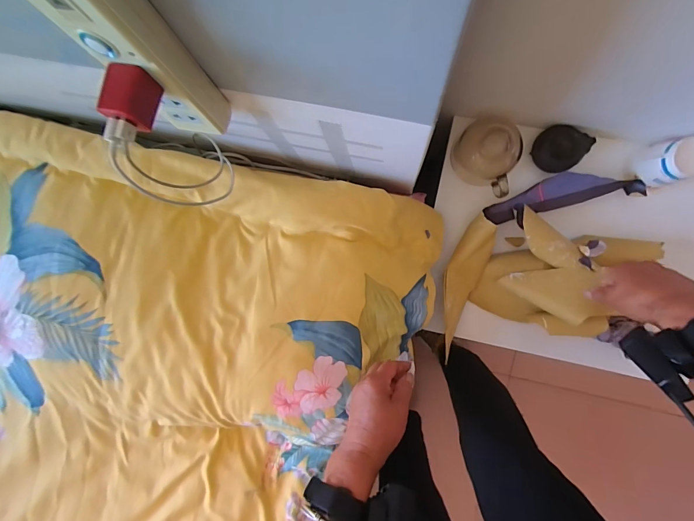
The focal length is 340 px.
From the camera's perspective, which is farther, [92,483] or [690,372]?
[92,483]

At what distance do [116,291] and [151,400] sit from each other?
0.169m

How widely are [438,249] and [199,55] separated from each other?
1.359 ft

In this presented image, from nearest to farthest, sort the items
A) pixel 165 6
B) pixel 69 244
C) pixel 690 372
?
pixel 165 6 < pixel 690 372 < pixel 69 244

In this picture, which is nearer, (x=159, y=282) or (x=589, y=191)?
(x=159, y=282)

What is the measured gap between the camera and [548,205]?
0.548 metres

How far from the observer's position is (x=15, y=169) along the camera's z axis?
479 mm

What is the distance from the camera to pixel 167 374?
48.1cm

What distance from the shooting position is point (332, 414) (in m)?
0.490

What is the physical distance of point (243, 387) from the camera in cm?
47.9

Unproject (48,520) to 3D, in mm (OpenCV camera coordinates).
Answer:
(-567, 494, 644)

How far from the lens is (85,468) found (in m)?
0.613

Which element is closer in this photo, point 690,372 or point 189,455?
point 690,372

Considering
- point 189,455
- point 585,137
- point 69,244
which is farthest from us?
point 189,455

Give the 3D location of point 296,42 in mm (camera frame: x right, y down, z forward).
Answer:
(-60, -256, 400)

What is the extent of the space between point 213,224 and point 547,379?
989 millimetres

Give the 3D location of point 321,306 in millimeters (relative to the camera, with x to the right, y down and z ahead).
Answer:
(-35, 64, 469)

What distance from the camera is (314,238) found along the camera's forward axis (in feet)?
1.555

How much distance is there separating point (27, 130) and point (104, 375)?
360 millimetres

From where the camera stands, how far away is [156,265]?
46.6 centimetres

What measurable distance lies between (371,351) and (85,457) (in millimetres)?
558

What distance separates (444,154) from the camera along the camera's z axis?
0.585m

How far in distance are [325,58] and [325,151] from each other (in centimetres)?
12.1
